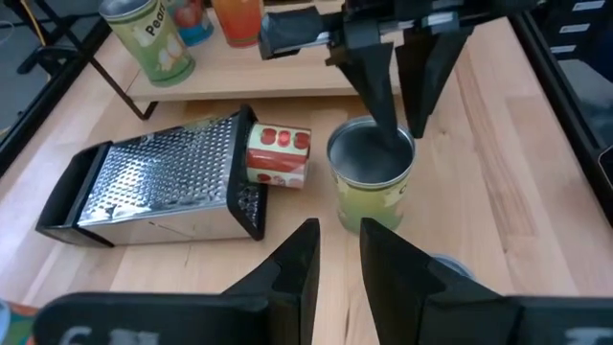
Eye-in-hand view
From the tips of the fingers, how far forward along the approach axis is the small tomato can at (278, 152)? Roughly is fine.
7 inches forward.
Does reaching the small tomato can at (278, 152) mean moving the hand left or right?
left
